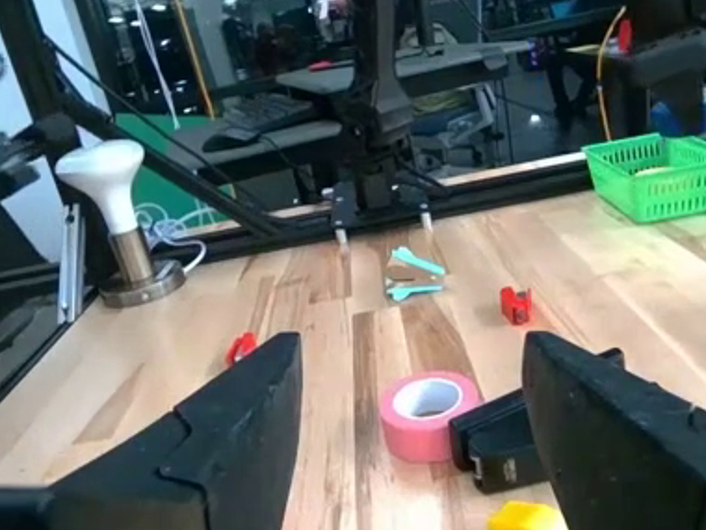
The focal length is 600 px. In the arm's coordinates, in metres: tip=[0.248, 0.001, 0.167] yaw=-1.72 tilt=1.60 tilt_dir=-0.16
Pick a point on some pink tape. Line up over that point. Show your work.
Pink tape: at (428, 417)
Where the gripper would land: below the image
Gap right in the image ≈ -0.005 m
Gap up in the image ≈ 0.204 m
Image right, in the arm's axes = (cos(yaw), sin(yaw)) = (cos(-1.72), sin(-1.72)) = (-0.149, -0.989)
Image up, in the arm's axes = (-sin(yaw), cos(yaw)) = (0.989, -0.149)
Move = gap right × image right + gap up × image up = -0.005 × (-0.149, -0.989) + 0.204 × (0.989, -0.149) = (0.203, -0.025) m
Goal = tip + move = (0.248, 0.001) + (0.203, -0.025) = (0.451, -0.024) m
Length of the move = √(0.203² + (-0.025)²) = 0.205 m
Lined up to begin with (within 0.02 m)? 0.205 ≥ 0.02, so no
